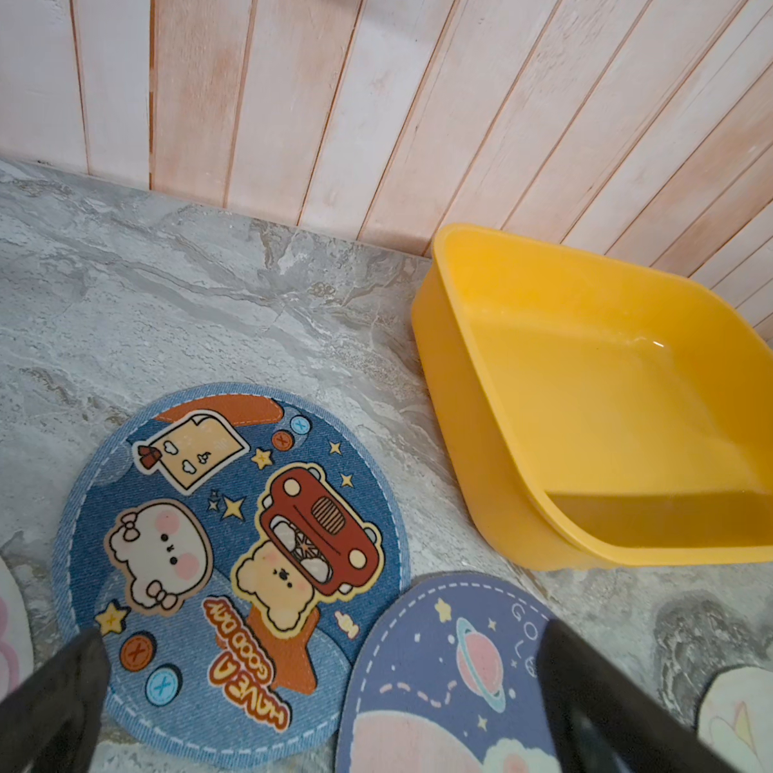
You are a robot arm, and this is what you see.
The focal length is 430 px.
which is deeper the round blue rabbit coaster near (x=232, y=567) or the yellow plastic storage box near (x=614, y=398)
The yellow plastic storage box
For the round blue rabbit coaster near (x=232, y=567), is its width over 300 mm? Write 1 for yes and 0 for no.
0
